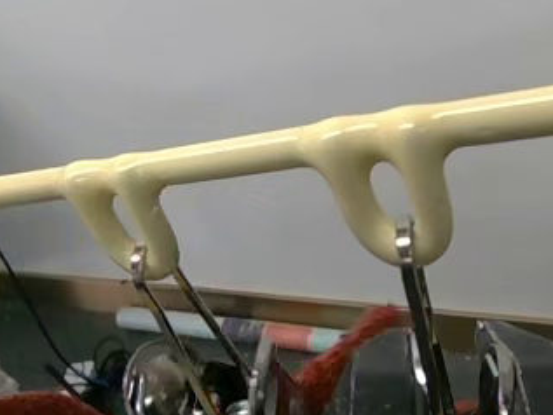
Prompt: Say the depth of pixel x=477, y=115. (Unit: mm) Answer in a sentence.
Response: The camera is separated from pixel x=477, y=115 by 91 mm.

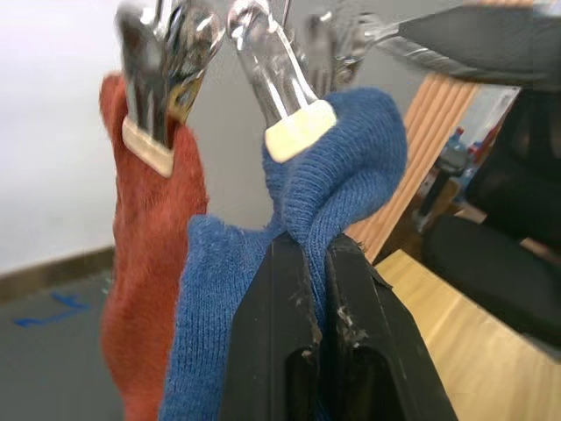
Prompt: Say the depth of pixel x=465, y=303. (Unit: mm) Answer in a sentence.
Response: The camera is separated from pixel x=465, y=303 by 423 mm.

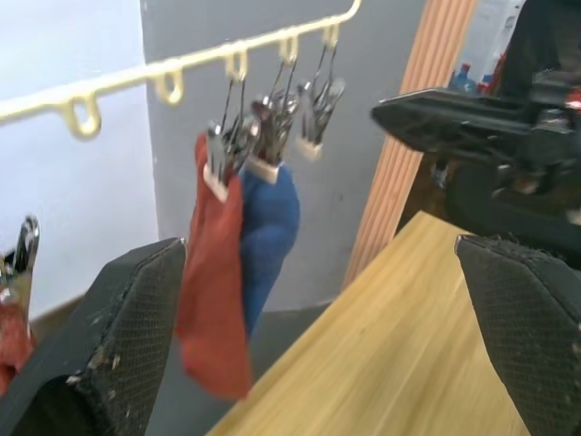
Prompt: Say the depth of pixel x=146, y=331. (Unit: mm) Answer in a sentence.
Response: The camera is separated from pixel x=146, y=331 by 75 mm.

